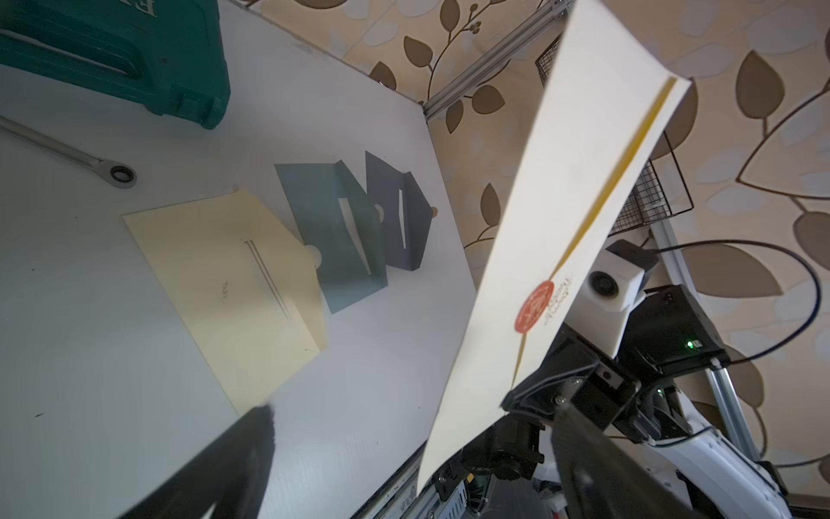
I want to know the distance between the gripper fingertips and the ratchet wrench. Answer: About 14.1in
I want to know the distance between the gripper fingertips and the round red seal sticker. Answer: About 3.4in
